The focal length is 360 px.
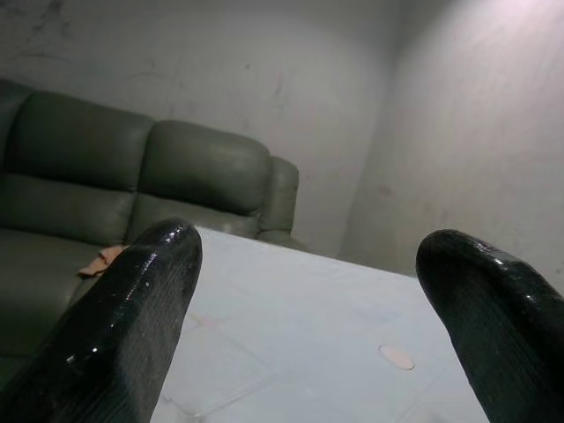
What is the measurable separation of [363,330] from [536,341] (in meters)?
0.494

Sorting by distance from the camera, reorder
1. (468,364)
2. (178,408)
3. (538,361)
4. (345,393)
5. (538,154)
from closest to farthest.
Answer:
(538,361) < (468,364) < (178,408) < (345,393) < (538,154)

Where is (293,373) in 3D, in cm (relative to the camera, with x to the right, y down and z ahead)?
(0.7, 17.5, 37.9)

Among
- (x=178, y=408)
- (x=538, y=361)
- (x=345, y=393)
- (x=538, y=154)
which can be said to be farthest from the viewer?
(x=538, y=154)

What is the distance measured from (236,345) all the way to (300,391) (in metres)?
0.088

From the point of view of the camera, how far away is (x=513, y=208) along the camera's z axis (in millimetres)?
934

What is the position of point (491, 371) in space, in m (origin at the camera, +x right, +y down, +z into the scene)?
(0.042, 0.033, 0.072)

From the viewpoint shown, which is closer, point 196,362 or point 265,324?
point 196,362

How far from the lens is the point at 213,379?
335 mm

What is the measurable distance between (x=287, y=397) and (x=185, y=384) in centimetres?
9.7

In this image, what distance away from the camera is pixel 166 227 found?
0.091m

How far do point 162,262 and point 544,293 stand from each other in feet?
0.244

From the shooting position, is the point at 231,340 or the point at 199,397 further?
the point at 231,340

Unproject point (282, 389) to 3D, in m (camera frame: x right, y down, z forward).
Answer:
(-0.004, 0.177, 0.350)

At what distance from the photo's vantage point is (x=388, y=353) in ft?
1.566

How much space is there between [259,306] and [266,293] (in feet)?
0.163

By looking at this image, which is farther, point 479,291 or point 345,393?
point 345,393

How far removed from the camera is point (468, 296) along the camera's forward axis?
0.080m

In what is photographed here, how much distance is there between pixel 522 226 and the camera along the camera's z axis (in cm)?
90.1

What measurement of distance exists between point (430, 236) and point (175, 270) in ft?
0.224

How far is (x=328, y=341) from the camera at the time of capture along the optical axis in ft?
1.525

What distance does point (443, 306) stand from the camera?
90 millimetres

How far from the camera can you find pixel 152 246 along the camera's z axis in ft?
0.258
